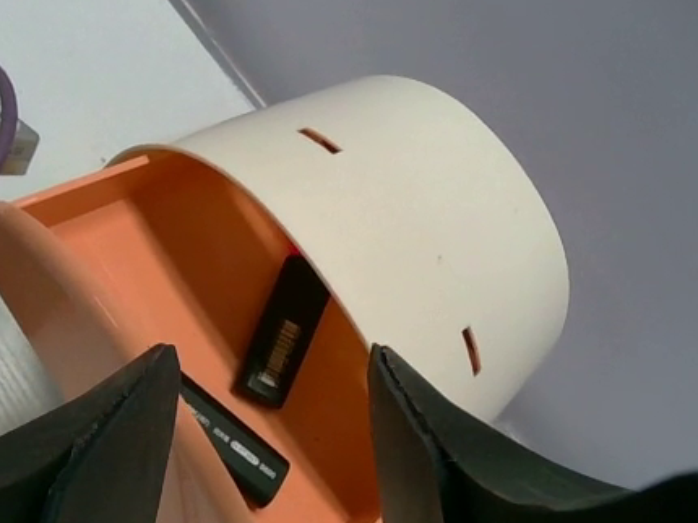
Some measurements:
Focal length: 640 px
What is the depth value of point (68, 95)?
Answer: Approx. 51.4 cm
How far does point (228, 146) lie from the point of view of this shot?
Answer: Approx. 27.2 cm
What's the depth to point (114, 337)?
Answer: Approx. 19.6 cm
distance from camera to point (403, 233)?
Answer: Approx. 27.2 cm
Say the depth of point (692, 312).
Answer: Approx. 47.7 cm
What's the as-the-crow-flies distance from point (114, 337) to point (228, 146)?
Answer: Approx. 10.8 cm
From the camera's viewpoint, is point (30, 262) closer in than point (414, 49)? (yes/no)
Answer: Yes
